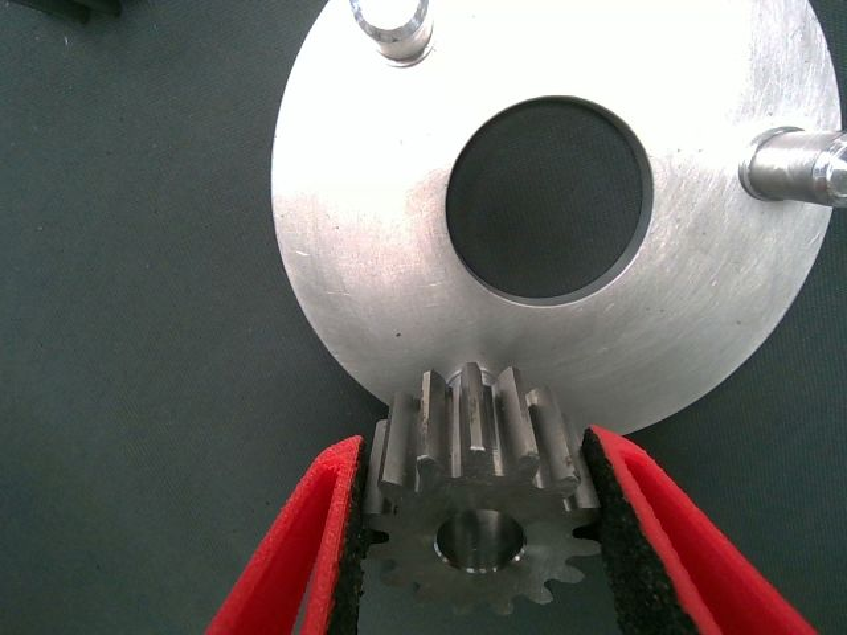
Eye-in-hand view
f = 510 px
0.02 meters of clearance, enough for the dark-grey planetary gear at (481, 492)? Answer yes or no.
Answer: No.
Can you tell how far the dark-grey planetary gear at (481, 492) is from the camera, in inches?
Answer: 3.2 inches.
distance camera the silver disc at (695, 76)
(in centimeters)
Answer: 11.3 centimeters.
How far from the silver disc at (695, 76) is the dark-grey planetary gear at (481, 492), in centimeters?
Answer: 10.2 centimeters.
